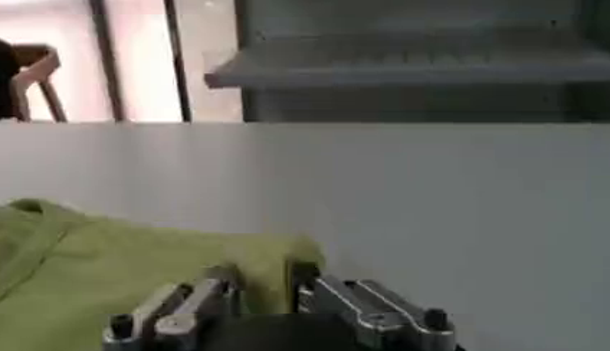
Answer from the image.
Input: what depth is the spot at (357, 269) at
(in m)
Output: 0.320 m
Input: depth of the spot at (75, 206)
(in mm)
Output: 424 mm
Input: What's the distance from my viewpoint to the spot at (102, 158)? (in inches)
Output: 20.8 in
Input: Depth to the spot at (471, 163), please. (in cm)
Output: 46.3 cm
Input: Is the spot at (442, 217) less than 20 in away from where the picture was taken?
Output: Yep
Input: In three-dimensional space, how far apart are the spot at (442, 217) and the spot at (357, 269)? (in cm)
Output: 9.4 cm
